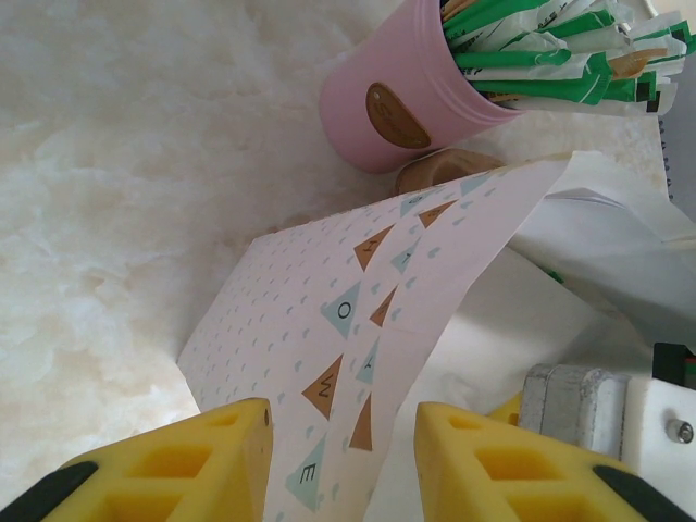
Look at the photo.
What's the range from the camera to the pink holder at (402,103)?
(A) 0.54m (B) 0.28m
(B) 0.28m
What's the range from the camera to the patterned wall at (327,325)?
(A) 0.10m (B) 0.07m (C) 0.21m (D) 0.15m
(D) 0.15m
What's the range from the camera to the surface at (584,158)?
(A) 0.05m (B) 0.10m
(B) 0.10m
What's the range from the camera to the surface at (230,312)?
(A) 0.26m (B) 0.16m
(A) 0.26m
